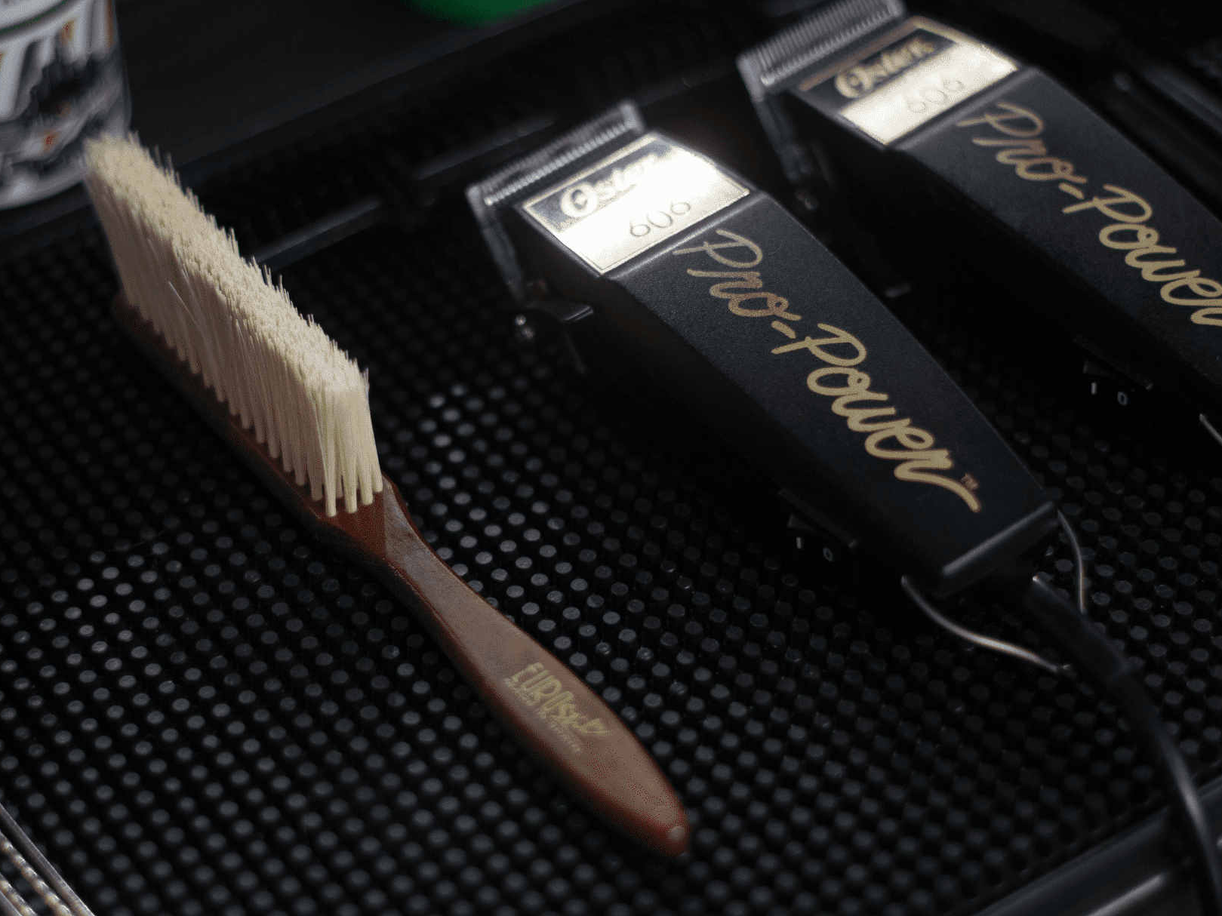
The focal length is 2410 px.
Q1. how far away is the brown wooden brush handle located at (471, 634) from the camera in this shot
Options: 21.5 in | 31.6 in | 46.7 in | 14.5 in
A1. 21.5 in

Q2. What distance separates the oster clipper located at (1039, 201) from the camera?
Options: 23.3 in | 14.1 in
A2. 23.3 in

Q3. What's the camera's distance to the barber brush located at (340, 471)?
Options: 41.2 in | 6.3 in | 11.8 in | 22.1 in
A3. 22.1 in

